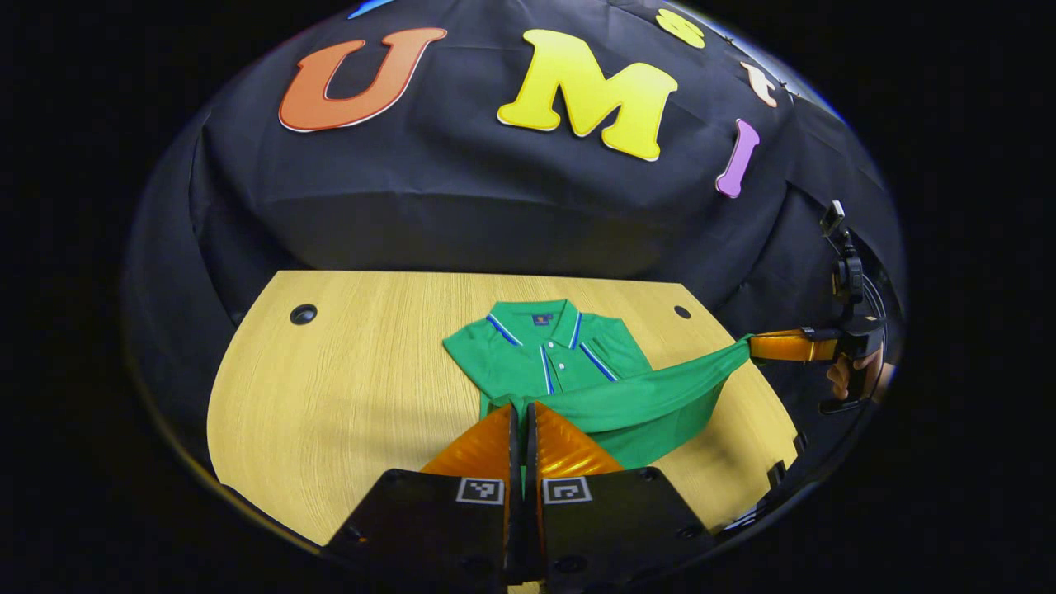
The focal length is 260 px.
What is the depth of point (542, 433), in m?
0.11
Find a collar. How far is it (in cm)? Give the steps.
Location: (507, 316)
Edge pixels: (487, 319), (580, 324)
Apparent span = sqrt((580 - 487)**2 + (324 - 319)**2) = 93 px
True span ~ 16.0 cm
Depth = focal length * true span / apparent span = 260 * 16.0 / 93 = 44.7 cm
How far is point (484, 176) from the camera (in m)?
0.39
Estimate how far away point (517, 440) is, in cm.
10.4
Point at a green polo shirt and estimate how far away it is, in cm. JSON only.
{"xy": [548, 353], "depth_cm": 38.6}
